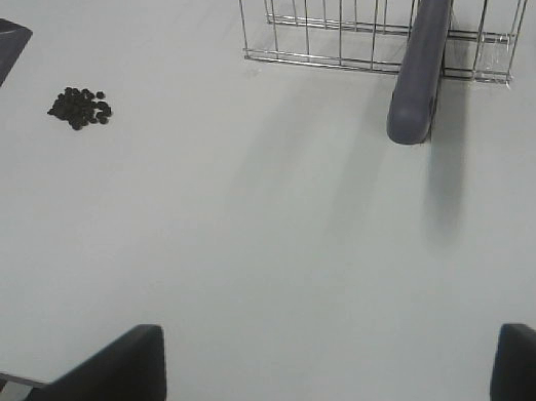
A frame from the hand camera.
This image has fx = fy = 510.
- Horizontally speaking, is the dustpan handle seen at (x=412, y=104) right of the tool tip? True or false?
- true
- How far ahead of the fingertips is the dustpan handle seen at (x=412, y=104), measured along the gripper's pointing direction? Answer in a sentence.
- The approach-axis offset between the TCP and the dustpan handle seen at (x=412, y=104) is 229 mm.
